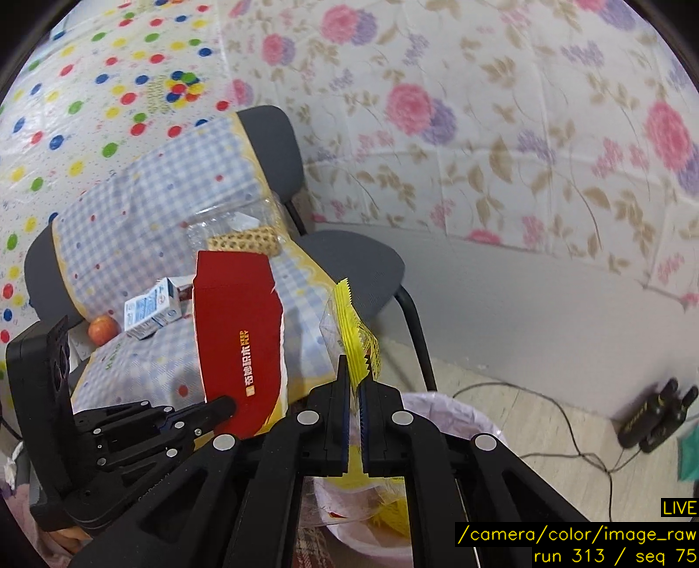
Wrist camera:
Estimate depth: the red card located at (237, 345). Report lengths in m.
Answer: Depth: 0.180 meters.
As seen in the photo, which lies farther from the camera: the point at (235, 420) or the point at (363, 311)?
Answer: The point at (363, 311), it's more distant.
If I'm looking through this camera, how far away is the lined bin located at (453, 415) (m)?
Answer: Around 0.369 meters.
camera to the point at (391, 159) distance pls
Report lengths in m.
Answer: The depth is 0.520 meters.
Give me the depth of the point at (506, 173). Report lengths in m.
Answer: The camera is 0.377 meters from the point at (506, 173).
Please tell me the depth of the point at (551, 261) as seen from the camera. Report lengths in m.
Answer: I'd estimate 0.400 meters.
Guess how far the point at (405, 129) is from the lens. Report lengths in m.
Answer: Roughly 0.454 meters.
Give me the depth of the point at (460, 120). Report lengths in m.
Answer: Depth: 0.372 meters.
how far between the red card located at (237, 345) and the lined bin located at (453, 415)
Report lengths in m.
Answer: About 0.339 meters, straight-line.
